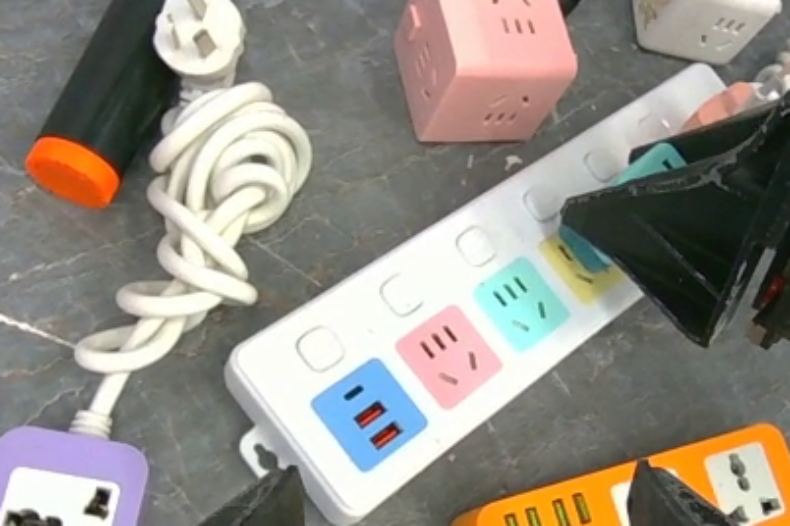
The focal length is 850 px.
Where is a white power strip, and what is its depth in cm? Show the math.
Location: (376, 375)
Edge pixels: (449, 216), (545, 372)
Apparent size = √((545 - 449)² + (372 - 216)²) = 183 px
True size ≈ 7.7 cm
Distance = focal length · true size / apparent size = 850 · 7.7 / 183 = 35.8 cm
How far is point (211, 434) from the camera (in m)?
0.330
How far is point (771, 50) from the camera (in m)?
0.515
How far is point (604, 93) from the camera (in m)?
0.455
